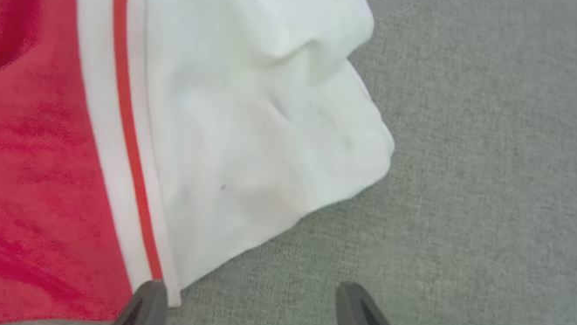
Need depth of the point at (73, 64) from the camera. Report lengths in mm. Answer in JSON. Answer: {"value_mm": 118}
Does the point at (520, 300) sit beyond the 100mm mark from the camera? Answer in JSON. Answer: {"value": true}
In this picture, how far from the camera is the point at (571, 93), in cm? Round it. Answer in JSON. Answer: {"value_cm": 23}
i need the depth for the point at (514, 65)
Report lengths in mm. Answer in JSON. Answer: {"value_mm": 225}
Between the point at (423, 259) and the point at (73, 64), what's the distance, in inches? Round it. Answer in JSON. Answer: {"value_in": 6}
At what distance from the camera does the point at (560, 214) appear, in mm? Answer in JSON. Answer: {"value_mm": 200}
